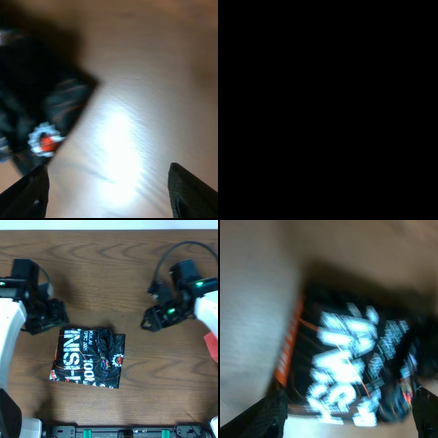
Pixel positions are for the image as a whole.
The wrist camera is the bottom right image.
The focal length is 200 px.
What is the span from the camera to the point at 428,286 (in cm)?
24.5

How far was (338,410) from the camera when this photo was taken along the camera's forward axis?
224mm

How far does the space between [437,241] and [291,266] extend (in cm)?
17.6

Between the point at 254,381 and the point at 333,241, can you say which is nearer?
the point at 333,241

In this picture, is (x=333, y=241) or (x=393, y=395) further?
(x=393, y=395)

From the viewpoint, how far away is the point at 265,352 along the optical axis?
0.24m

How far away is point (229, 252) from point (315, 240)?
0.08 metres

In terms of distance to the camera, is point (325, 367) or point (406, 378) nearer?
point (325, 367)

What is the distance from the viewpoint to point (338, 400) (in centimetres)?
21.6

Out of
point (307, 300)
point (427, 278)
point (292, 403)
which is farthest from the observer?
point (427, 278)

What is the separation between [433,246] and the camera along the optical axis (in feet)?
0.74

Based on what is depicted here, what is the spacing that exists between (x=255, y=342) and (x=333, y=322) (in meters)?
0.10

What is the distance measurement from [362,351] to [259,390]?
5.62 inches

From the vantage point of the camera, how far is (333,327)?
0.19 m

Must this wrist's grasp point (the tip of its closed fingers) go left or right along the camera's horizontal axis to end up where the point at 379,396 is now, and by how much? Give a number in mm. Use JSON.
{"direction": "right", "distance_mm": 50}

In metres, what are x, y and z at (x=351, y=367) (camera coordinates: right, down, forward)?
(0.024, 0.040, 0.201)

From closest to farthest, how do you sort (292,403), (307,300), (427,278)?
(307,300), (292,403), (427,278)

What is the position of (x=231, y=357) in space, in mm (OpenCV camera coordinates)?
(-107, 31, 231)

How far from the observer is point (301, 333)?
0.20 meters

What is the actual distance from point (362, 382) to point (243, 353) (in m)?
0.14

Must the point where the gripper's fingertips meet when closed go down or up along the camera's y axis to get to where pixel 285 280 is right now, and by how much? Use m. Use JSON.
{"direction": "up", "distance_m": 0.084}

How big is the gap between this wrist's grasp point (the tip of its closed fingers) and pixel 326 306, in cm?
10.6

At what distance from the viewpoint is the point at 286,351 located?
0.701ft

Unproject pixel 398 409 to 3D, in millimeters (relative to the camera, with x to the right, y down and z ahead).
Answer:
(92, 106, 248)

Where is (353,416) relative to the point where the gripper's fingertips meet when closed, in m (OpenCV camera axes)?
(0.021, 0.072, 0.140)

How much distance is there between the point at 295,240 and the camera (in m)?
0.20

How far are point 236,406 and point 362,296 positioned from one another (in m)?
0.21
